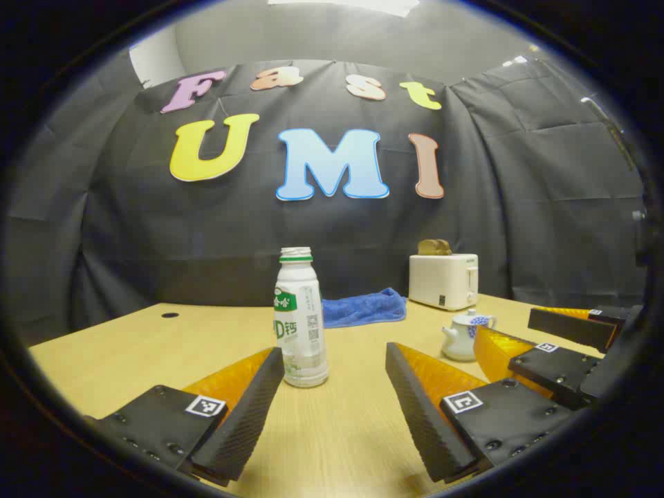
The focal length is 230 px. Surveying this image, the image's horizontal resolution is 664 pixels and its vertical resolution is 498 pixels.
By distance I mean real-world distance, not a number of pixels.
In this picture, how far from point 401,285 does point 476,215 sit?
51.1 cm

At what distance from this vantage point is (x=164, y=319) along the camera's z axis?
47.5 centimetres

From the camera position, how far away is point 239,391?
81 millimetres

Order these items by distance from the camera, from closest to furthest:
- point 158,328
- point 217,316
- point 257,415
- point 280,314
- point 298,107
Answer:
point 257,415 → point 280,314 → point 158,328 → point 217,316 → point 298,107

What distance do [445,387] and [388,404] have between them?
17.2 cm

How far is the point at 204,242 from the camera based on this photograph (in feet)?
2.17

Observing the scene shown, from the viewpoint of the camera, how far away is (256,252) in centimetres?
67.8

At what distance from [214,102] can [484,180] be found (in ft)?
4.32

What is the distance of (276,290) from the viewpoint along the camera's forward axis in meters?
0.24

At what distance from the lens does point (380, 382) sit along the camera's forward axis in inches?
9.78

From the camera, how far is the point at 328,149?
2.336 feet

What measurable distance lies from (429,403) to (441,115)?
4.095 ft

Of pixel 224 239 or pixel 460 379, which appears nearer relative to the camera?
pixel 460 379

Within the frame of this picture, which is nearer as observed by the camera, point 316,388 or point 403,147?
point 316,388

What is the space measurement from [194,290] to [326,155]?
0.71 m

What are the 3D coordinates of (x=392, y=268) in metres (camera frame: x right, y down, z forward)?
(0.210, 0.074, 0.743)

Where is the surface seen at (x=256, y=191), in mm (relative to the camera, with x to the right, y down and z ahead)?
(-249, -217, 684)

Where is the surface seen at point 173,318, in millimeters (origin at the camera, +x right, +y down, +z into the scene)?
(-467, 231, 501)

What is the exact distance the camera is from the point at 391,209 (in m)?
0.75

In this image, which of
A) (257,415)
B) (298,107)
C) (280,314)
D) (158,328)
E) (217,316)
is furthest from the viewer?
(298,107)

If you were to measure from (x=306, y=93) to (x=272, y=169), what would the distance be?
0.47 meters

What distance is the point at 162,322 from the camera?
453 mm

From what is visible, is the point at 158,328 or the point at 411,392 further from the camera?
the point at 158,328
